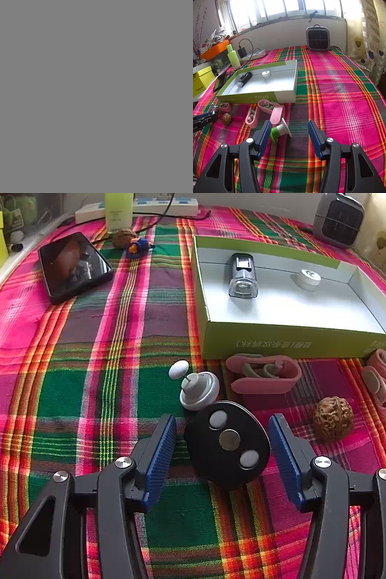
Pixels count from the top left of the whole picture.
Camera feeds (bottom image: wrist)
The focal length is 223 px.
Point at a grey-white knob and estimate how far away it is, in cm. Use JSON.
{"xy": [199, 391], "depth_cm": 12.2}
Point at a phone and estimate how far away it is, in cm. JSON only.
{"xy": [74, 266], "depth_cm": 19.2}
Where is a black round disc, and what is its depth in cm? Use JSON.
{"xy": [228, 444], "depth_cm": 10.1}
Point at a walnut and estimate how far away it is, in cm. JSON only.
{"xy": [334, 419], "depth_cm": 12.1}
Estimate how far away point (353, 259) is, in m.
0.40
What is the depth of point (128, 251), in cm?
23.8
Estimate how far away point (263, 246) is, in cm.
23.2
